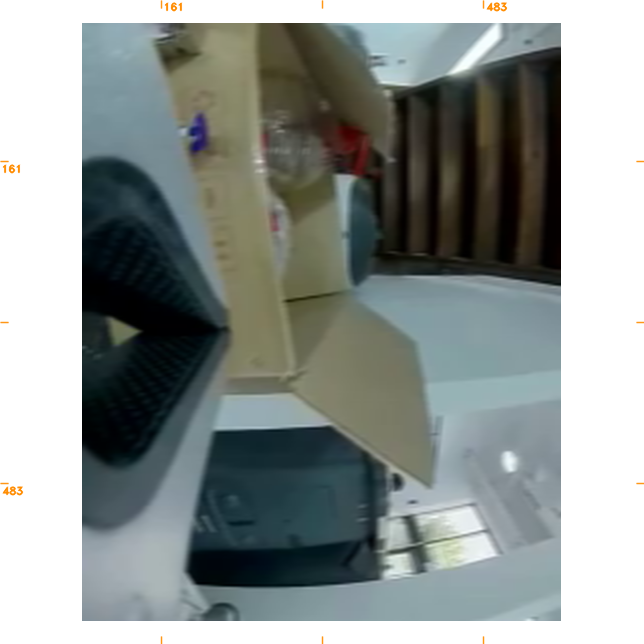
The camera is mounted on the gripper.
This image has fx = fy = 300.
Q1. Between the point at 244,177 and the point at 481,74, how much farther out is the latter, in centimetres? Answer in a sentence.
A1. My estimate is 102.1 centimeters.

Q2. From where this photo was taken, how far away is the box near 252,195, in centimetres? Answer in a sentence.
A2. Its depth is about 32.7 centimeters.

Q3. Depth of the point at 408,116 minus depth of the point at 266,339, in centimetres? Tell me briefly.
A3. 148.5 centimeters, approximately.

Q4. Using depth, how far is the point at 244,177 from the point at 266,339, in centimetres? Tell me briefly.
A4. Straight line: 18.7 centimeters.

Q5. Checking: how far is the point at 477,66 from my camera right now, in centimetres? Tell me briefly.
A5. Looks like 133.8 centimeters.

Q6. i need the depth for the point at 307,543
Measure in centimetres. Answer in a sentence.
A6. That's 96.2 centimeters.

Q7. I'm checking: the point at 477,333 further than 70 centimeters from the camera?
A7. Yes

